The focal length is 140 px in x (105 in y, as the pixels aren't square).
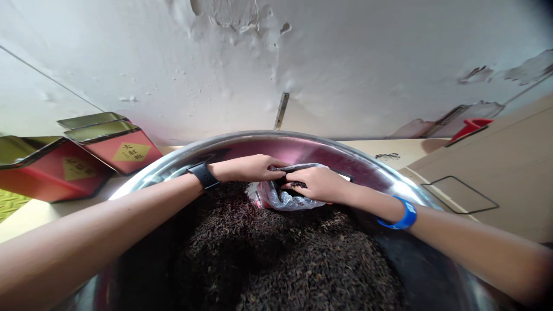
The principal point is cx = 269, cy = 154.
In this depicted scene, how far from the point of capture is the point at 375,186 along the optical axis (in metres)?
0.365

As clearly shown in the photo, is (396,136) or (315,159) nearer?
(315,159)

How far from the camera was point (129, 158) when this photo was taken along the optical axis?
414mm

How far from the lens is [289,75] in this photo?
0.480 metres

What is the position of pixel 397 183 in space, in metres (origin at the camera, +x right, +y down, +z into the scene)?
(0.295, 0.088, 0.312)

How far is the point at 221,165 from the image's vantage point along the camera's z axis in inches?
8.69

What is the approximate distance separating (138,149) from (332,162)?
61.6 centimetres

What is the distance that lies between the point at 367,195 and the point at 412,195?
16.7 centimetres

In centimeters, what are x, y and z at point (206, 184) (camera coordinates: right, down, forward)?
(-9.2, 5.5, 19.3)

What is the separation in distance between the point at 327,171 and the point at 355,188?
55 mm

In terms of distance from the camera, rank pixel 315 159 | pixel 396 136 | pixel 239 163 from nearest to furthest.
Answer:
pixel 239 163 < pixel 315 159 < pixel 396 136

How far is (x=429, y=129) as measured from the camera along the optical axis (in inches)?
36.76

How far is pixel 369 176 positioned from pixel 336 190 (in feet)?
0.748

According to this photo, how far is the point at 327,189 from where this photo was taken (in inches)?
8.68

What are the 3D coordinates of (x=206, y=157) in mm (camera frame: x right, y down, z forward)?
(-179, 7, 381)

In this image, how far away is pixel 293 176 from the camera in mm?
254

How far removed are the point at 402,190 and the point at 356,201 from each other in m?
0.187

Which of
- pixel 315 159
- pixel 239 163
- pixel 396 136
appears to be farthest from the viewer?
pixel 396 136

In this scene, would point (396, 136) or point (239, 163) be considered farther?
point (396, 136)

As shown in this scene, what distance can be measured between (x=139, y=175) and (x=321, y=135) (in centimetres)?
78.3

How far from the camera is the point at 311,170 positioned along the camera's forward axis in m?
0.244

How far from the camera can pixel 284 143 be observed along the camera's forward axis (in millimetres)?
462
